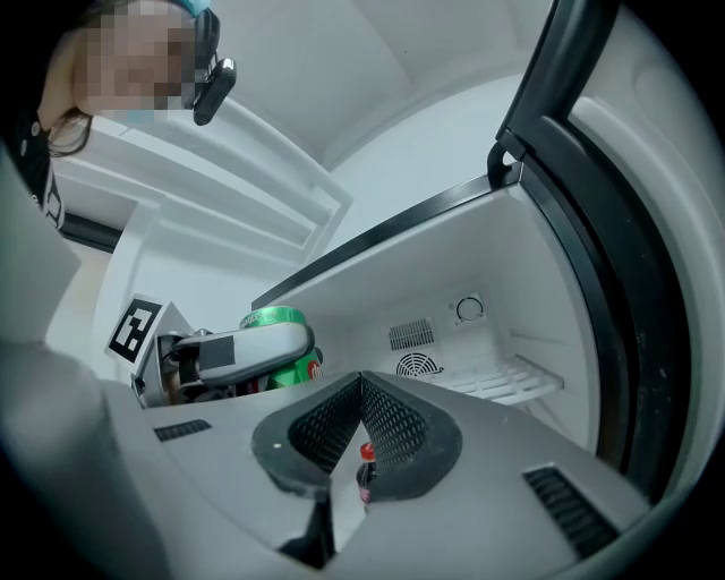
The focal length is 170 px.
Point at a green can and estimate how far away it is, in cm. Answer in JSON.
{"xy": [306, 369], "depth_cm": 11.5}
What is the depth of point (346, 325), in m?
0.409
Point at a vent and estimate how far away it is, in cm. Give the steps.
Pixel: (411, 335)
Edge pixels: (390, 340), (432, 329)
Apparent size = sqrt((432 - 390)^2 + (340 - 329)^2) = 43 px
True size ≈ 8.7 cm
Distance = focal length * true size / apparent size = 170 * 8.7 / 43 = 34.4 cm
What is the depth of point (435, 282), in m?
0.248
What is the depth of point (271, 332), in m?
0.099
